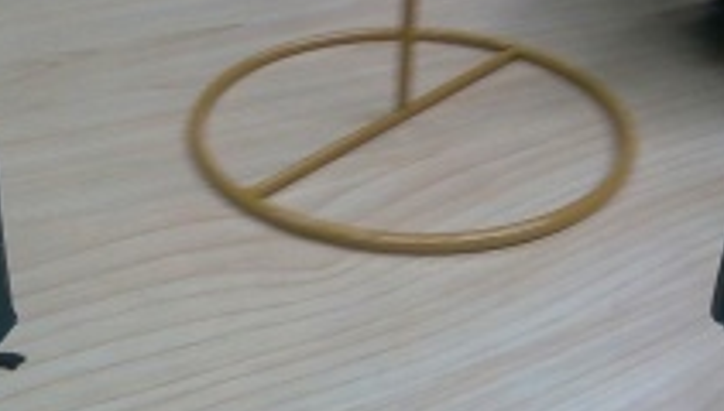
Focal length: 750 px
Verify: the spot at pixel [657, 385] has smaller depth from the camera than the spot at pixel [564, 279]. -> yes
At what distance from the camera does the spot at pixel [488, 402] appear? -> 17.5 cm
distance camera the spot at pixel [56, 190] -> 24.4 cm
Roughly how far is the spot at pixel [56, 190] from the spot at pixel [70, 309] in the actual scene? -> 6.2 cm
